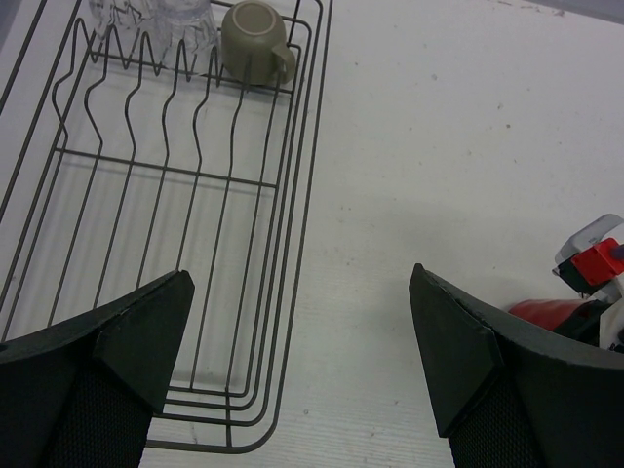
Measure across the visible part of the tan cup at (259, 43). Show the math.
Actual size ≈ 6.3 cm
Opposite edges: (221, 43), (287, 43)
Size in pixels = 287 - 221 = 66 px
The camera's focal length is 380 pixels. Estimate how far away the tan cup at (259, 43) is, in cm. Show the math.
Depth = focal length × actual size / size in pixels = 380 × 6.3 / 66 = 36.3 cm
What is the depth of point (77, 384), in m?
0.080
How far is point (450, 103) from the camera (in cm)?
45.4
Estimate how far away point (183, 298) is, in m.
0.142
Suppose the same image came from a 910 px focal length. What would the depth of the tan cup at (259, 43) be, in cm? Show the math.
Depth = focal length × actual size / size in pixels = 910 × 6.3 / 66 = 86.9 cm
